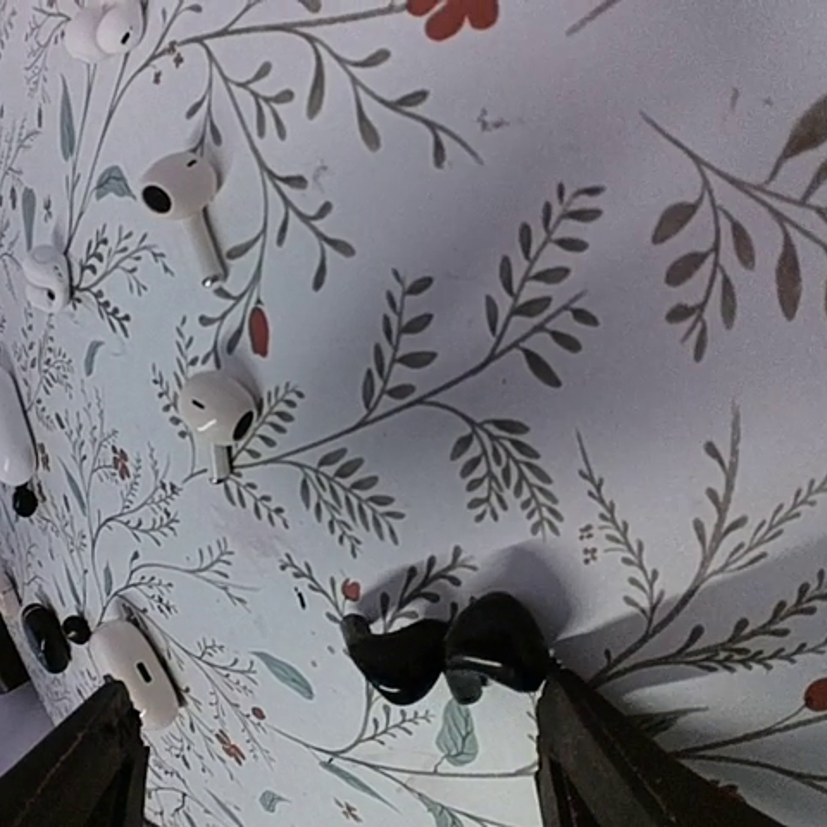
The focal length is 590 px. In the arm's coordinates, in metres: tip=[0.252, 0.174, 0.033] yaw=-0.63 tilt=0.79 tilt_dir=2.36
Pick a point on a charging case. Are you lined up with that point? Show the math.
Charging case: at (124, 655)
Where the gripper would land if lowered straight down: (394, 669)
Error right in the image ≈ -0.137 m
Error up in the image ≈ -0.086 m, ignoring height (the point only appears above the landing spot because of the viewpoint)
Image right, in the arm's axes = (cos(yaw), sin(yaw)) = (cos(-0.63), sin(-0.63)) = (0.808, -0.589)
Image up, in the arm's axes = (-sin(yaw), cos(yaw)) = (0.589, 0.808)
Move = error right · image right + error up · image up = -0.137 · (0.808, -0.589) + (-0.086) · (0.589, 0.808) = (-0.161, 0.011) m
New position = tip + move = (0.252, 0.174) + (-0.161, 0.011) = (0.091, 0.185) m
Length of the move = √((-0.161)² + 0.011²) = 0.161 m
Lined up (within 0.02 m)? 0.161 ≥ 0.02, so no
